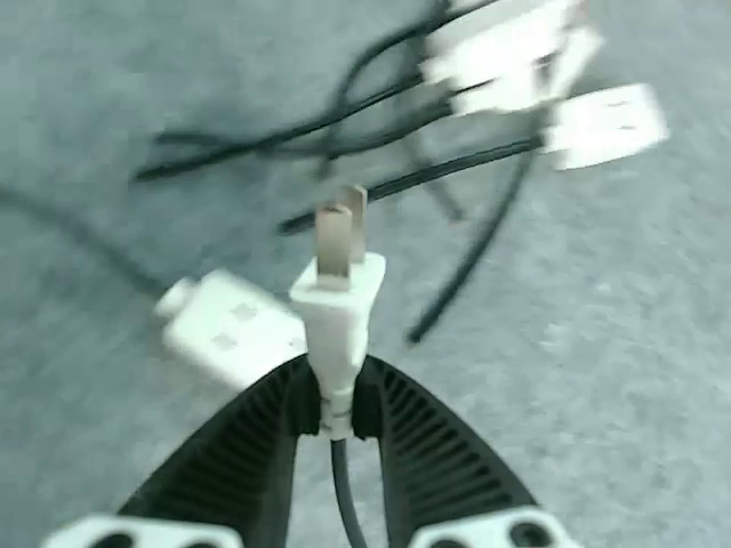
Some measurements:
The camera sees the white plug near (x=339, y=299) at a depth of 8.5cm.
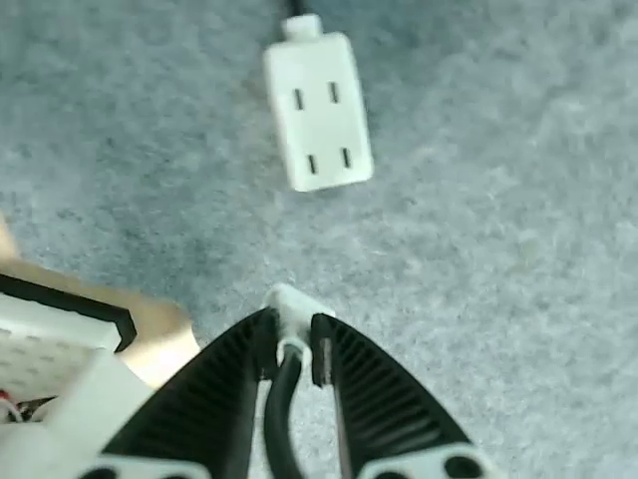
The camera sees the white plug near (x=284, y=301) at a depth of 13.6cm.
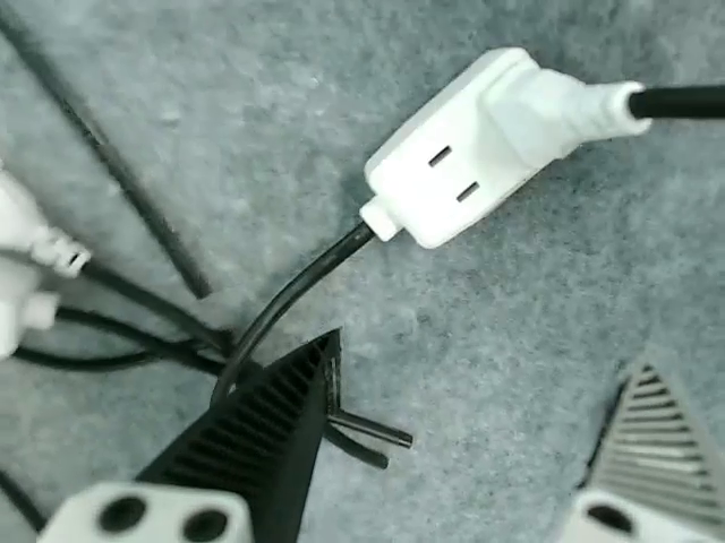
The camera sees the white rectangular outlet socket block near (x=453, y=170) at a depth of 12.7cm.
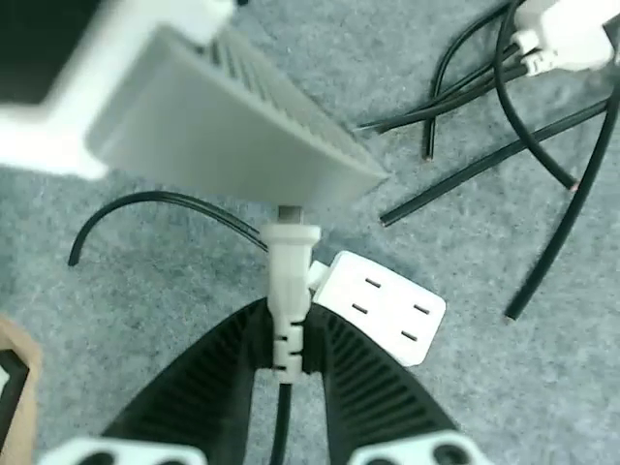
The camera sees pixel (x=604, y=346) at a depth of 18.6cm.
